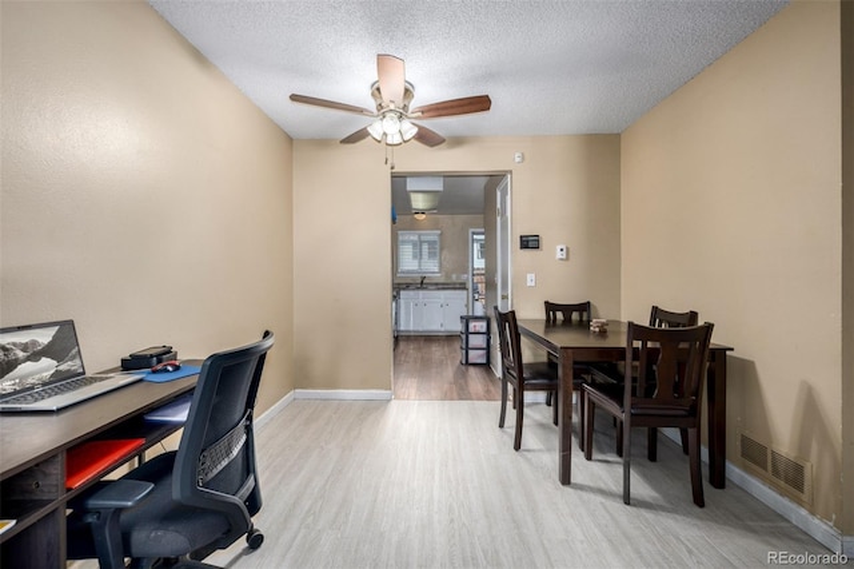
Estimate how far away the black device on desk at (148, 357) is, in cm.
154.5
